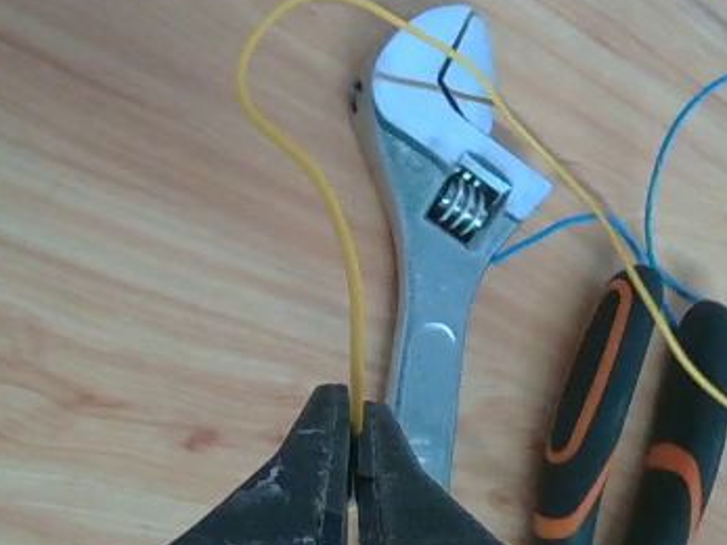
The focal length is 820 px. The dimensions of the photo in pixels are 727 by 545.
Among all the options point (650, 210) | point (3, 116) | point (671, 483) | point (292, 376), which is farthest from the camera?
point (650, 210)

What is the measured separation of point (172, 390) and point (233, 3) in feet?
0.34

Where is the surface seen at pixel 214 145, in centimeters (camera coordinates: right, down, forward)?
(-3.9, -3.3, 21.7)

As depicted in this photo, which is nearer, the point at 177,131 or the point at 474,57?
the point at 177,131

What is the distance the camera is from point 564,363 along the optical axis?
262 millimetres

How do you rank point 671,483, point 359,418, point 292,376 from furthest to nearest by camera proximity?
1. point 671,483
2. point 292,376
3. point 359,418

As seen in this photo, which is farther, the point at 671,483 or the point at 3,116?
the point at 671,483

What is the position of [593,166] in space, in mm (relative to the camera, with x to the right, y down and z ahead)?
(75, -34, 271)

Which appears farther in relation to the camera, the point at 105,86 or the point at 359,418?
the point at 105,86

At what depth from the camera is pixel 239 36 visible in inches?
8.70

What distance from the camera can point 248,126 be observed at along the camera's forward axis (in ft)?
0.72

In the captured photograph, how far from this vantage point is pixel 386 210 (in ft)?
0.77

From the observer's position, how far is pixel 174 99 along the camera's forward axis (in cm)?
21.3

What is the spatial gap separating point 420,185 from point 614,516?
0.13m

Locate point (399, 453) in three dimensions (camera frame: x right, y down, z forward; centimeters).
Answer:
(0.5, 2.5, 11.0)

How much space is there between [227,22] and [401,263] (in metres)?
0.08

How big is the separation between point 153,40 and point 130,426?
3.87 inches

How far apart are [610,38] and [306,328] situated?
0.14 meters

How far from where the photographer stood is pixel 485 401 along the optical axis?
9.79 inches

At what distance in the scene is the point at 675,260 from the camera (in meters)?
0.28

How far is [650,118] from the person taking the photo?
0.28 m

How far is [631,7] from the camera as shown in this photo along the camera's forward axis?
11.03 inches

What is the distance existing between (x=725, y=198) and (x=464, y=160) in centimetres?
12.1
